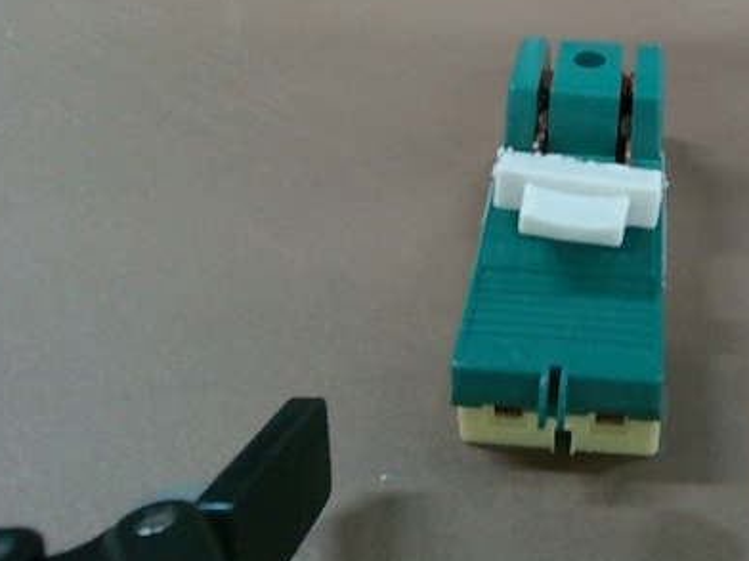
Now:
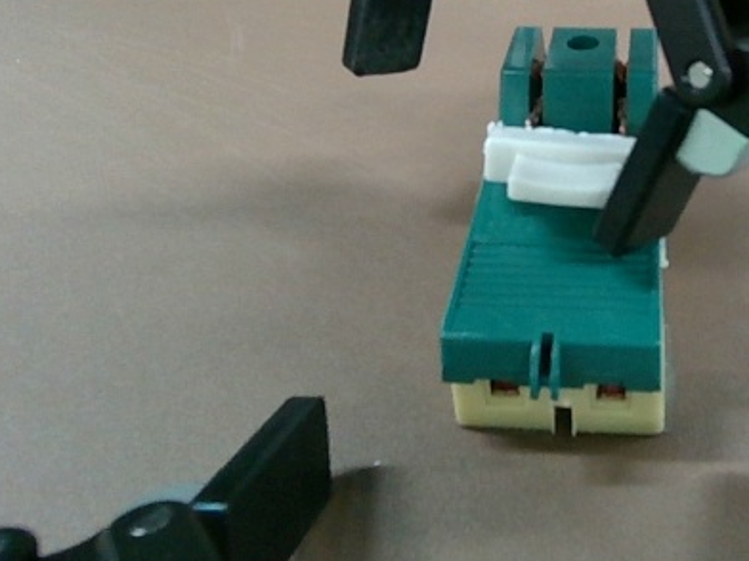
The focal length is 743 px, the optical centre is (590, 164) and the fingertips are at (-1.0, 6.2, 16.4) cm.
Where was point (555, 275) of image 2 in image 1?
[562, 305]
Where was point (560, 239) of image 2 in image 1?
[567, 266]
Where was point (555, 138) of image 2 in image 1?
[563, 167]
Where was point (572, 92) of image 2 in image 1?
[578, 113]
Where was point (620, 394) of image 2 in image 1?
[618, 419]
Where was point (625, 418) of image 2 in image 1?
[622, 441]
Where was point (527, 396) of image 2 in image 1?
[532, 421]
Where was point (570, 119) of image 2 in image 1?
[576, 143]
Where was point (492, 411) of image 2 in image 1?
[494, 430]
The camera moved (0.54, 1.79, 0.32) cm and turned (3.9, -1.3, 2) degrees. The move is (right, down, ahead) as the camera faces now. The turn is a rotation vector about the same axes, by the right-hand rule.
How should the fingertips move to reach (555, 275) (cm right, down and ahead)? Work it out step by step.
In image 1: (562, 305)
Lens distortion: small
With the camera's turn undone = (562, 305) rotated by (-3.9, 1.3, -2) degrees = (584, 359)
Shift in y = 359 − 275 = 84 px
Pixels from centre = 359 − 164 = 195 px
Depth = (focal length × move down − pixels from centre × move ahead) / shift = (743 × 1.79 − 195 × 0.32) / 84 = (1329.97 − 62.4) / 84 = 1267.57 / 84 = 15.1 cm
Right of the camera = (x − centre x) × depth / focal length = (555 − 590) × 15.1 / 743 = -0.7 cm
Down from the camera = (y − centre y) × depth / focal length = (275 − 164) × 15.1 / 743 = 2.3 cm
From the fingertips = (right, down, depth) − fingertips = (-0.7, 2.3, 15.1) − (-1.0, 6.2, 16.4) = (0.3, -3.9, -1.3) cm
Between the fingers? no
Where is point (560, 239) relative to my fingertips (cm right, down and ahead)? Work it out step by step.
In image 1: (567, 266)
Lens distortion: small
With the camera's turn undone = (567, 266) rotated by (-3.9, 1.3, -2) degrees = (588, 318)
Shift in y = 318 − 239 = 79 px
Pixels from centre = 318 − 164 = 154 px
Depth = (focal length × move down − pixels from centre × move ahead) / shift = (743 × 1.79 − 154 × 0.32) / 79 = (1329.97 − 49.28) / 79 = 1280.69 / 79 = 16.2 cm
Right of the camera = (x − centre x) × depth / focal length = (560 − 590) × 16.2 / 743 = -0.7 cm
Down from the camera = (y − centre y) × depth / focal length = (239 − 164) × 16.2 / 743 = 1.6 cm
From the fingertips = (right, down, depth) − fingertips = (-0.7, 1.6, 16.2) − (-1.0, 6.2, 16.4) = (0.3, -4.6, -0.2) cm
Between the fingers? no
